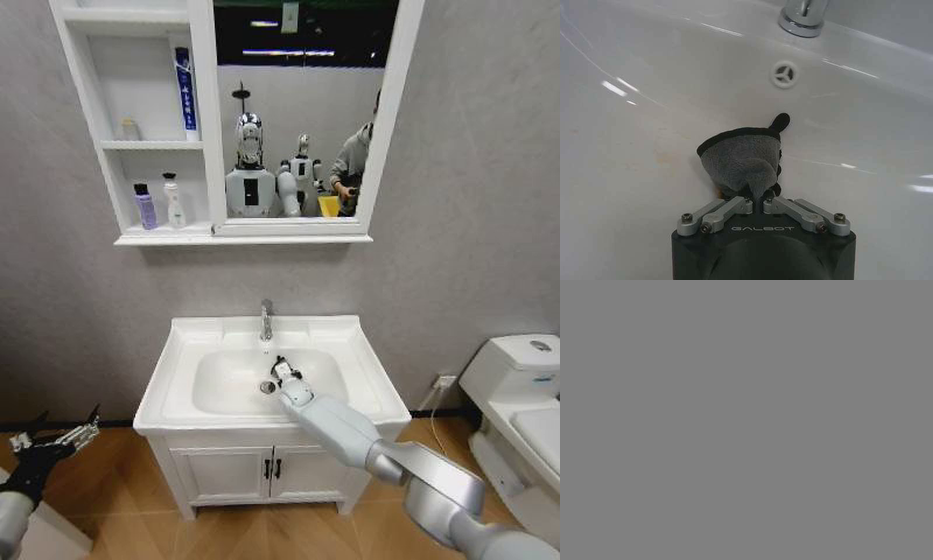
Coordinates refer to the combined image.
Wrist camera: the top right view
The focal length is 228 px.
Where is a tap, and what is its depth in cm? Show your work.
Pixel: (804, 12)
Edges: (778, 18), (823, 18)
Apparent size = 823 - 778 = 45 px
Real size ≈ 4.6 cm
Depth = focal length · real size / apparent size = 228 · 4.6 / 45 = 23.3 cm
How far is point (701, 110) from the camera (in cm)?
25.8
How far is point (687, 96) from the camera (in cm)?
25.5
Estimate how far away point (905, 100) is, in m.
0.21
